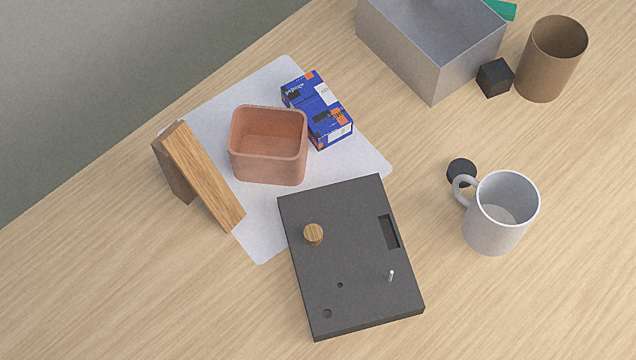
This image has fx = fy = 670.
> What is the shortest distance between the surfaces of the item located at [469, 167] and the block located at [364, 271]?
4.1 inches
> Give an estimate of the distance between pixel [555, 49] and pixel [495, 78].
4.6 inches
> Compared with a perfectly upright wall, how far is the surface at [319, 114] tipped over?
90 degrees
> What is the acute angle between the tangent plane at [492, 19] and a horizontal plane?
90 degrees
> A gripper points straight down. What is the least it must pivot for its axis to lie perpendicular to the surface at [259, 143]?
0 degrees
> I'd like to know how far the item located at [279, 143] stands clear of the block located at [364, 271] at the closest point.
1.0 inches
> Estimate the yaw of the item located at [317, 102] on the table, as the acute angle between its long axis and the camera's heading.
31 degrees
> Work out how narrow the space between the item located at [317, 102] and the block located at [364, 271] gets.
2.9 inches
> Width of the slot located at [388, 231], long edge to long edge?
0.7 inches
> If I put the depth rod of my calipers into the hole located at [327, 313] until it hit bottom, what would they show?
0.2 inches
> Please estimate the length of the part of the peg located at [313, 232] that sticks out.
0.6 inches
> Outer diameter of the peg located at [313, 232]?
1.1 inches
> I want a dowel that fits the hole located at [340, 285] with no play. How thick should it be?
0.3 inches
